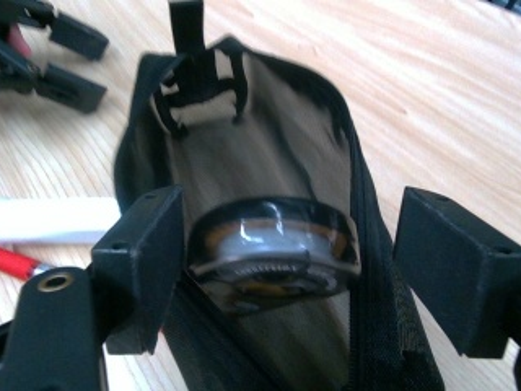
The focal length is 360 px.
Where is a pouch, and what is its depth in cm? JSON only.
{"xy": [292, 318], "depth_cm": 16.4}
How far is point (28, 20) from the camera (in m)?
0.26
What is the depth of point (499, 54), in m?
0.29
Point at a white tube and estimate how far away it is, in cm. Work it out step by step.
Pixel: (21, 220)
Edge pixels: (51, 199), (51, 243)
Size in the image = 243 - 199 = 44 px
Actual size ≈ 2.3 cm
Depth = focal length · actual size / size in the image = 360 · 2.3 / 44 = 18.8 cm
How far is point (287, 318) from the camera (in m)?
0.16
